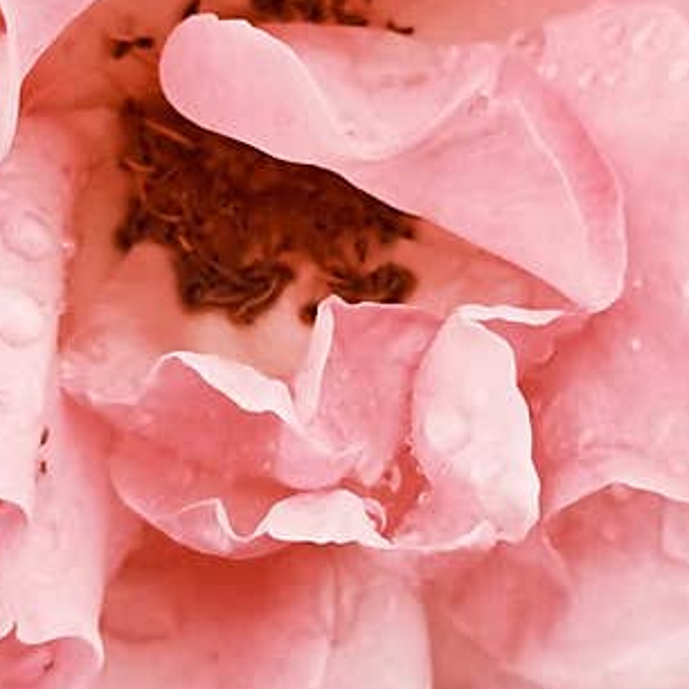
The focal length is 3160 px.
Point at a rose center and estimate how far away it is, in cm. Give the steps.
Pixel: (255, 197)
Endpoints: (149, 41), (345, 302)
Size in the image = √((345 - 149)² + (302 - 41)²) = 326 px
Real size ≈ 2.3 cm
Depth = focal length × real size / size in the image = 3160 × 2.3 / 326 = 22.3 cm
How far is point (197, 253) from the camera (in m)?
0.22
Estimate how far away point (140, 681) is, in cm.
21.3
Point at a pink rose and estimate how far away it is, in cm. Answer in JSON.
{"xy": [291, 179], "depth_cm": 22.2}
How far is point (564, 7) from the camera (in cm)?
21.8
